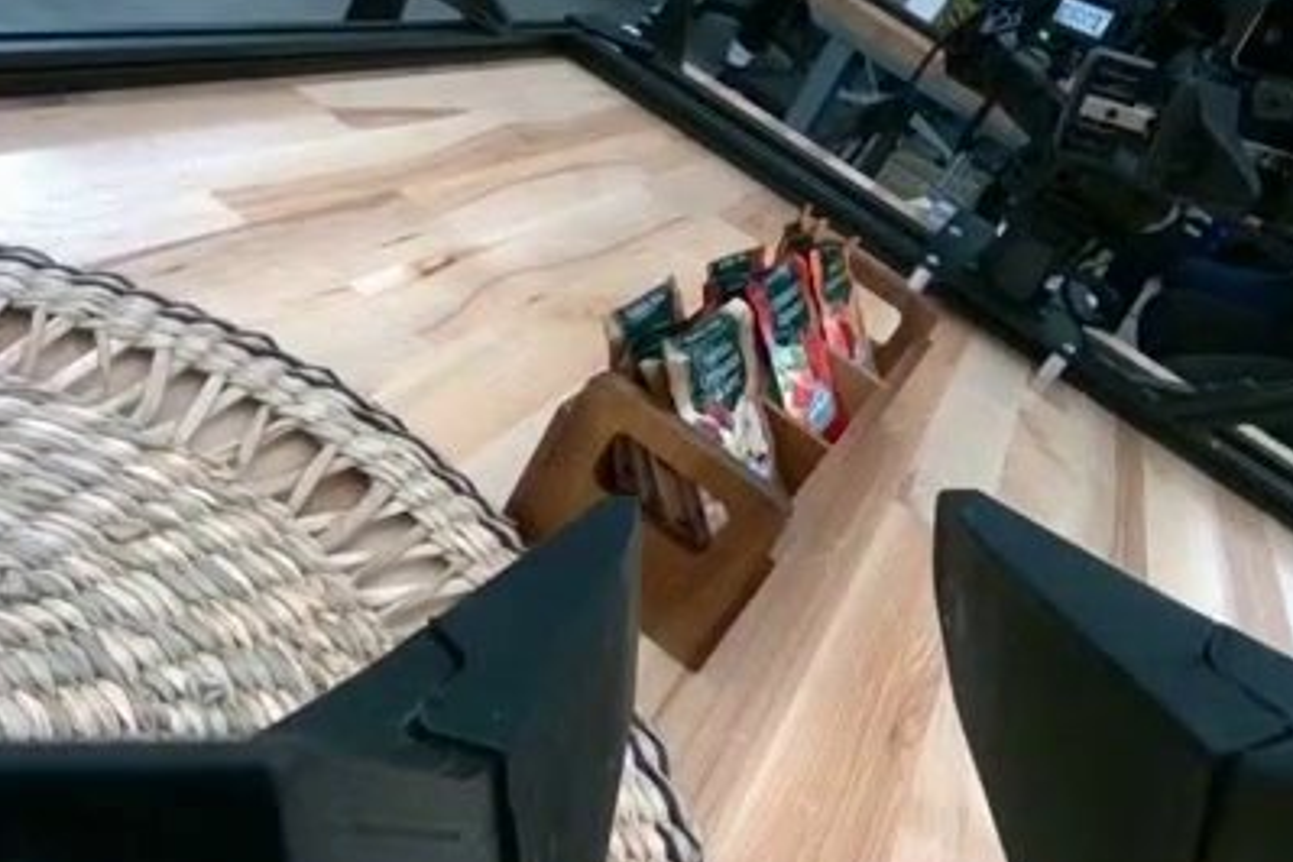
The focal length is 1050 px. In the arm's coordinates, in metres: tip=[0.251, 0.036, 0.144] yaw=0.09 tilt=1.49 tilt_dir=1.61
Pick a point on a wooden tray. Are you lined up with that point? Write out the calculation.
Wooden tray: pixel (704, 578)
Spot straight below the gripper: below the picture
Error right in the picture ≈ 0.053 m
Error up in the picture ≈ 0.161 m
Picture right, in the arm's axes = (cos(yaw), sin(yaw)) = (cos(0.09), sin(0.09)) = (0.996, 0.090)
Picture up, in the arm's axes = (-sin(yaw), cos(yaw)) = (-0.090, 0.996)
Move = error right * picture right + error up * picture up = 0.053 * (0.996, 0.090) + 0.161 * (-0.090, 0.996) = (0.038, 0.165) m
Goal = tip + move = (0.251, 0.036) + (0.038, 0.165) = (0.289, 0.201) m
Distance to move = sqrt(0.038^2 + 0.165^2) = 0.169 m
Lined up (within 0.02 m)? 0.169 >= 0.02, so no
